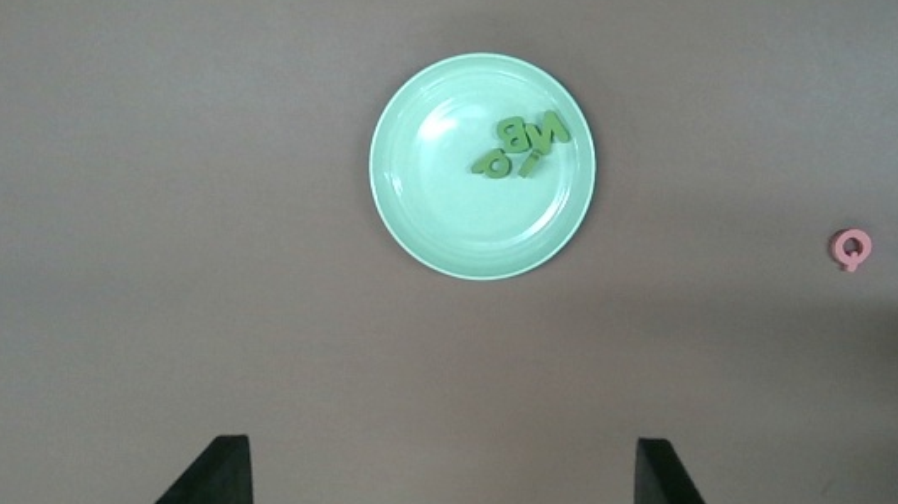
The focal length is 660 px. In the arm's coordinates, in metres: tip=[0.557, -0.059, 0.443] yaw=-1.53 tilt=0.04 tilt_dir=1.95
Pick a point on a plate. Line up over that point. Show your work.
Plate: at (496, 221)
Going straight down, the gripper lands at: (493, 246)
Gap right in the picture ≈ 0.003 m
Gap up in the picture ≈ 0.023 m
Picture right, in the arm's axes = (cos(yaw), sin(yaw)) = (cos(-1.53), sin(-1.53)) = (0.041, -0.999)
Picture up, in the arm's axes = (-sin(yaw), cos(yaw)) = (0.999, 0.041)
Move = gap right · picture right + gap up · picture up = 0.003 · (0.041, -0.999) + 0.023 · (0.999, 0.041) = (0.023, -0.002) m
New position = tip + move = (0.557, -0.059) + (0.023, -0.002) = (0.580, -0.061) m
Length of the move = √(0.023² + (-0.002)²) = 0.023 m
Lined up to begin with (within 0.02 m)? 0.023 ≥ 0.02, so no
